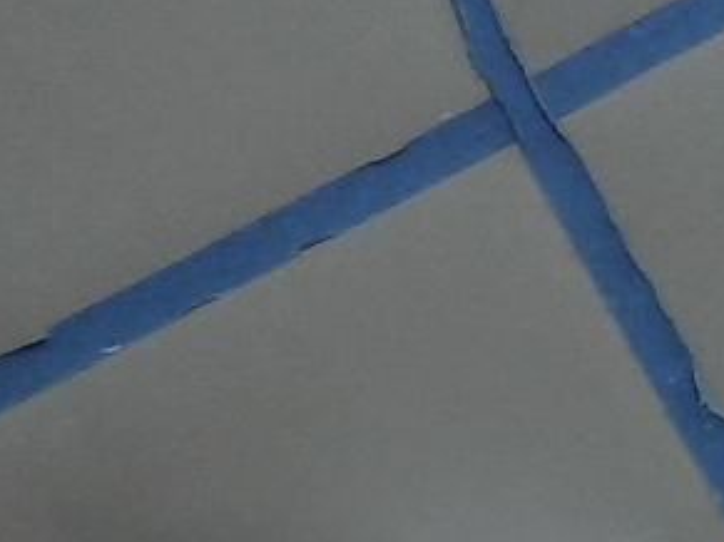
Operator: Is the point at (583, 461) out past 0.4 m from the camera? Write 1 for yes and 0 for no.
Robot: 0
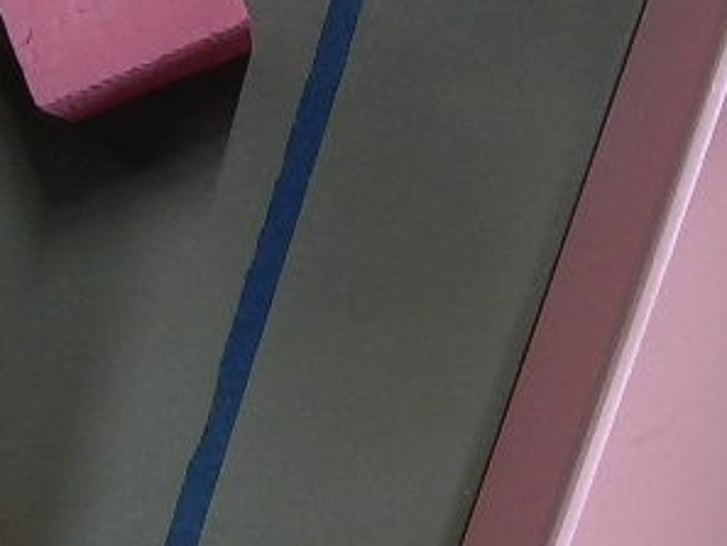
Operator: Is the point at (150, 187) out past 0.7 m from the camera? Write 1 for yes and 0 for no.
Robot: 0
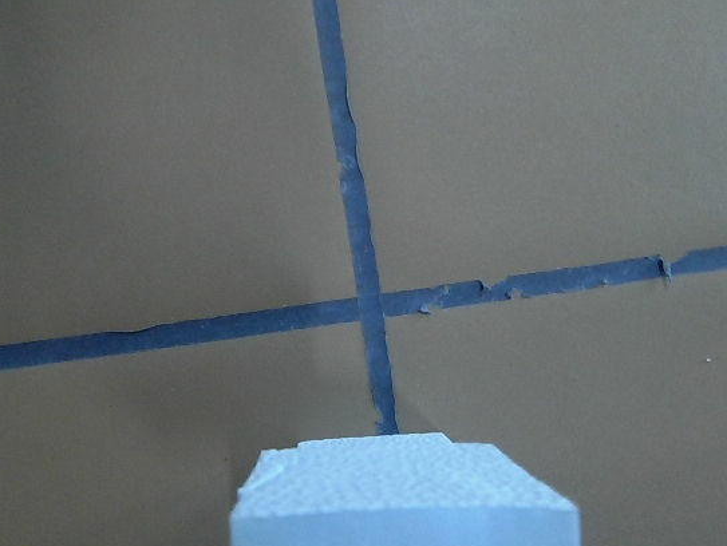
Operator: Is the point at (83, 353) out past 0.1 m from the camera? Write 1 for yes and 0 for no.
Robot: 1
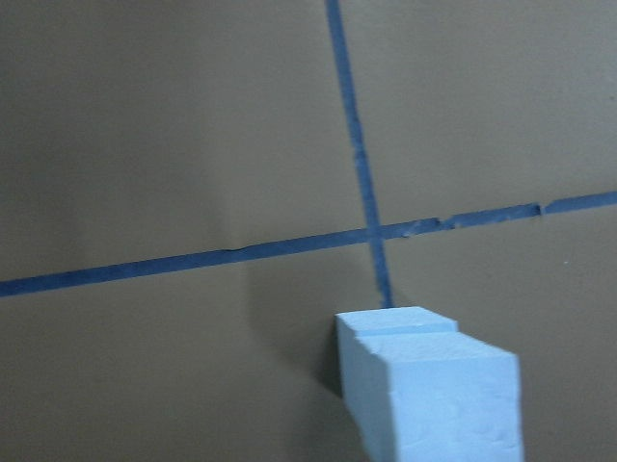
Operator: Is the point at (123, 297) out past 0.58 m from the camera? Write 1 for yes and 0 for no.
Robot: 0
